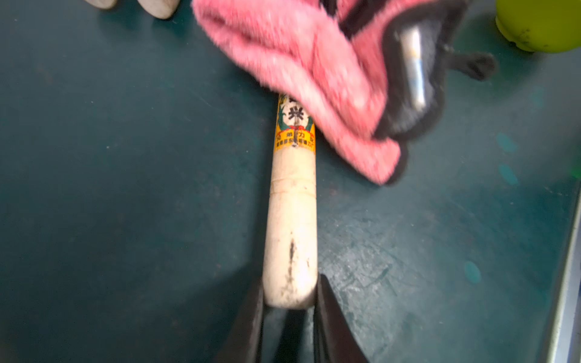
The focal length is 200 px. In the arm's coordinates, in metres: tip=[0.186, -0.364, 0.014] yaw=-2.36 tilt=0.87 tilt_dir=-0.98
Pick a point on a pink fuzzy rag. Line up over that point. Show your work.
Pink fuzzy rag: at (283, 39)
Going straight down, the gripper lands at: (288, 291)
Gap right in the picture ≈ -0.010 m
Gap up in the picture ≈ 0.099 m
Picture right, in the arm's axes = (cos(yaw), sin(yaw)) = (cos(-2.36), sin(-2.36)) = (-0.710, -0.704)
Picture up, in the arm's axes = (-sin(yaw), cos(yaw)) = (0.704, -0.710)
Move = gap right · picture right + gap up · picture up = -0.010 · (-0.710, -0.704) + 0.099 · (0.704, -0.710) = (0.077, -0.063) m
New position = tip + move = (0.186, -0.364) + (0.077, -0.063) = (0.263, -0.427) m
Length of the move = √(0.077² + (-0.063)²) = 0.099 m
Already lined up (within 0.02 m)? 0.099 ≥ 0.02, so no
